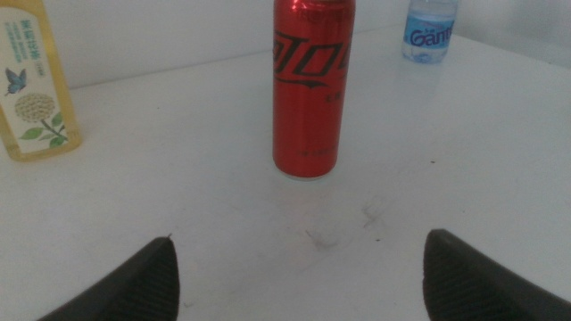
The gripper, to aim squarely at the red can seen at (x=312, y=21), must move in the image up.
The yellow tea bottle seen at (x=38, y=124) is located 0.31 m from the end effector's fingertips.
The axial distance from the jaws to the red can seen at (x=312, y=21) is 0.17 m.
